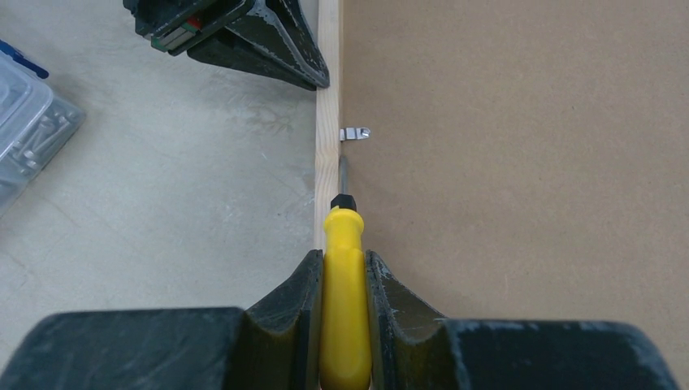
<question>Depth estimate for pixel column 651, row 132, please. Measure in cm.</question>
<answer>21 cm</answer>
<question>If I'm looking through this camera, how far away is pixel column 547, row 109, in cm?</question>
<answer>22 cm</answer>
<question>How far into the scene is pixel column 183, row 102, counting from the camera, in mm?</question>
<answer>252 mm</answer>
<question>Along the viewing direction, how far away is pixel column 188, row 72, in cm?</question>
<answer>26 cm</answer>
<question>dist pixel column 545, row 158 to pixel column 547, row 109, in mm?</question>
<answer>32 mm</answer>
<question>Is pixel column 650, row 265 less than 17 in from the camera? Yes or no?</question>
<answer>Yes</answer>
